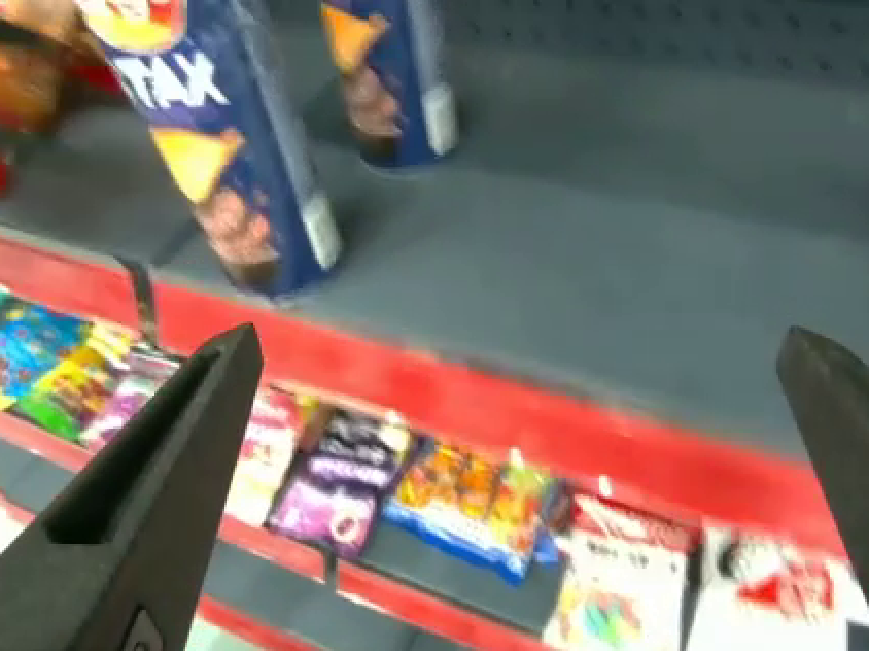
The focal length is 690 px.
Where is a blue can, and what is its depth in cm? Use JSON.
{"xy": [190, 48], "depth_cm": 25.7}
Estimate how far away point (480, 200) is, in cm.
40.6
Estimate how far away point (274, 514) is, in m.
0.765
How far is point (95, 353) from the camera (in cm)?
92.0
